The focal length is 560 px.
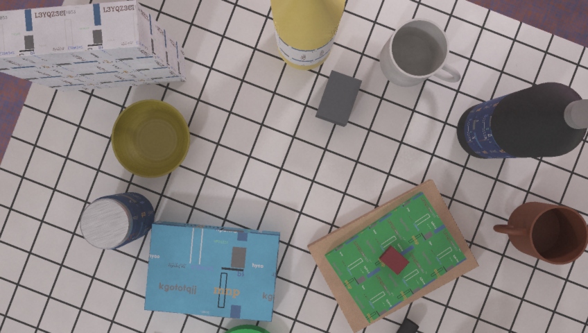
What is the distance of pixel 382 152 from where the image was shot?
89.0 cm

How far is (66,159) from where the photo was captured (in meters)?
0.891

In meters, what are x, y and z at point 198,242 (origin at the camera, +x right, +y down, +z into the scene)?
(-0.145, 0.116, 0.851)

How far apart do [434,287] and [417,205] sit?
0.437 feet

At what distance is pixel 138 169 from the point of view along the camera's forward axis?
2.842 ft

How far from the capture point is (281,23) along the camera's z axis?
2.146 ft

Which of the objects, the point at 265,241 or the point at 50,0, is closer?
the point at 265,241

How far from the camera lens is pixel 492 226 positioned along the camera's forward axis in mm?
890

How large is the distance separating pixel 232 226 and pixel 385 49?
0.362m

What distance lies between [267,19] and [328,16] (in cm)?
27.1

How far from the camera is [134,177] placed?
0.891m

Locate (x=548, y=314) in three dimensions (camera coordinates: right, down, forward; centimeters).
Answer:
(40.6, 23.6, 89.0)

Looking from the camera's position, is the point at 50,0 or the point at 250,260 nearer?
the point at 250,260

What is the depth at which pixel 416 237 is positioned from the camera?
847 mm

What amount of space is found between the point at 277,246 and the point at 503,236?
0.360 meters

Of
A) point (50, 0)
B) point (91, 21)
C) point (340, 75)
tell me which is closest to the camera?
point (91, 21)

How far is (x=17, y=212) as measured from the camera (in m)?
0.892
